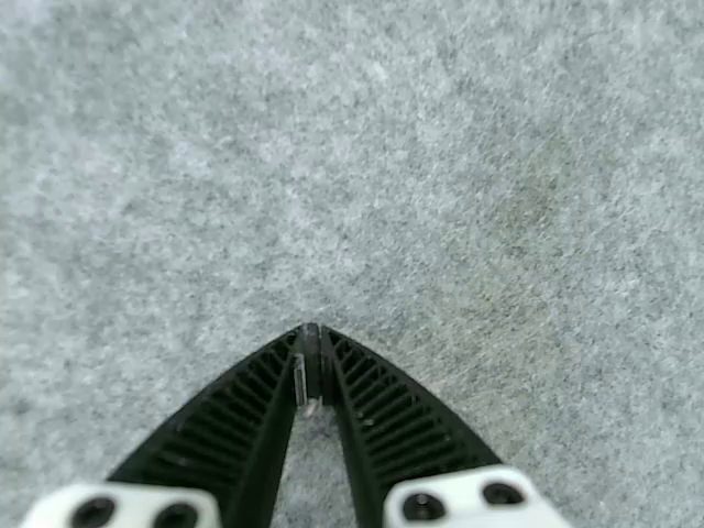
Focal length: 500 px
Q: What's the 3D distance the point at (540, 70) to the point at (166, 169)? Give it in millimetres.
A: Roughly 100 millimetres.
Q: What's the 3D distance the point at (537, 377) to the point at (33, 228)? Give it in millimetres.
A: Roughly 139 millimetres.
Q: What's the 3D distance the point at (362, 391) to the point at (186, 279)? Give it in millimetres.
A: Roughly 50 millimetres.
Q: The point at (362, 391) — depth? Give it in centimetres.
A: About 10.4 centimetres from the camera.
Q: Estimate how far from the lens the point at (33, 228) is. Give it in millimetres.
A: Roughly 110 millimetres.
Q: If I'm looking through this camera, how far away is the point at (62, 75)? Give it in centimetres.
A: The point at (62, 75) sits about 10.8 centimetres away.
